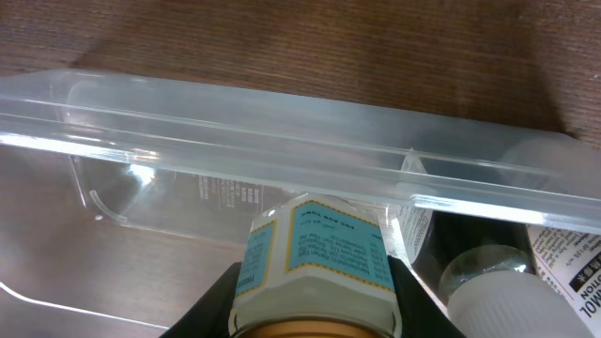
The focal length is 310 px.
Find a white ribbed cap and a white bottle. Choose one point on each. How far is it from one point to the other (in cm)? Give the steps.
White ribbed cap: pixel (505, 305), depth ≈ 7.9 cm
White bottle: pixel (315, 278), depth ≈ 7.0 cm
Offset in the image plane ≈ 5.2 cm
Depth offset = 7.9 - 7.0 = 0.9 cm
Distance = √(offset in the image plane² + depth offset²) = √(5.2² + 0.9²) = 5.3 cm
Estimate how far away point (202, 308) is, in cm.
6.5
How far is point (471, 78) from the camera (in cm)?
15.2
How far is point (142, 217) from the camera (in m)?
0.221
